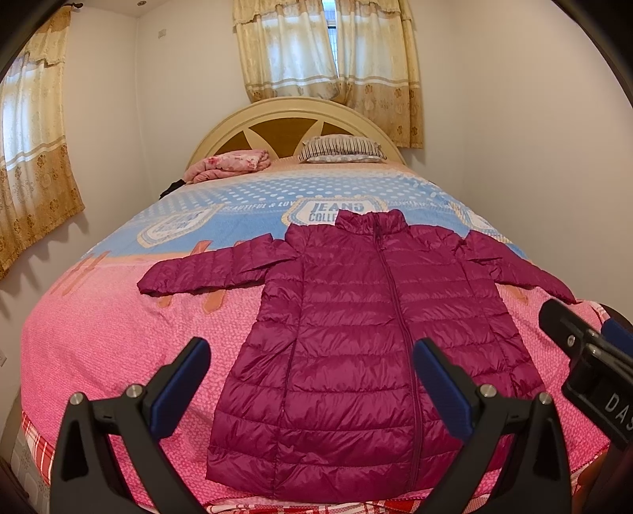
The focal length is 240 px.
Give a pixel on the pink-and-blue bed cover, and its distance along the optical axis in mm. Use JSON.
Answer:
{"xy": [118, 336], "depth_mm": 325}

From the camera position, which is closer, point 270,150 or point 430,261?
point 430,261

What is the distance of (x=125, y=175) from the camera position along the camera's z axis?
1.585m

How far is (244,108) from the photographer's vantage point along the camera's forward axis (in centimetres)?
159.3

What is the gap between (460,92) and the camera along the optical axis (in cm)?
138.2

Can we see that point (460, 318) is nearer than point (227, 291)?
Yes

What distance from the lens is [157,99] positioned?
59.01 inches

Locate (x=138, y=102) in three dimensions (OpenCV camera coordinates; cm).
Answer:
(-165.4, -162.1, 147.7)

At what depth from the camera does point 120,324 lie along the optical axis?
13.78 inches

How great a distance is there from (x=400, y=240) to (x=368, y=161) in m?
1.187

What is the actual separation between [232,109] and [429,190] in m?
1.688

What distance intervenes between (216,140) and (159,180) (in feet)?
2.451

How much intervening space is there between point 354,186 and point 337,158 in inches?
26.56

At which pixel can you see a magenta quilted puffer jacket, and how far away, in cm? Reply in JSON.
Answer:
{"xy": [356, 328], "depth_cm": 31.7}

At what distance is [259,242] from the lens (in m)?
0.514

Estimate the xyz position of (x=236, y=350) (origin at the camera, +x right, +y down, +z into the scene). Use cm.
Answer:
(-9.9, 10.9, 31.1)

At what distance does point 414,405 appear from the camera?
8.68 inches

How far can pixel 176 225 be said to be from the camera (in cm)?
75.7
